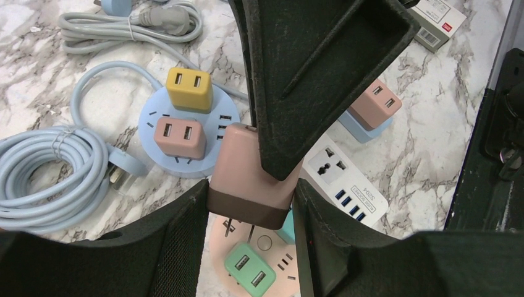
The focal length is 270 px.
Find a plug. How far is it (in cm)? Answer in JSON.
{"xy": [251, 176], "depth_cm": 12.5}
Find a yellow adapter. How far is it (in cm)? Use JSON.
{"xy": [190, 88], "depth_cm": 25.1}
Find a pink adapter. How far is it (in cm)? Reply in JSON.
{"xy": [180, 137], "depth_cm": 23.5}
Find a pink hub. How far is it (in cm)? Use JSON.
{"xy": [272, 244], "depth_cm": 26.3}
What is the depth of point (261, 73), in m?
0.104
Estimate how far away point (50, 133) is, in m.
0.259
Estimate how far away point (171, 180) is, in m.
0.297
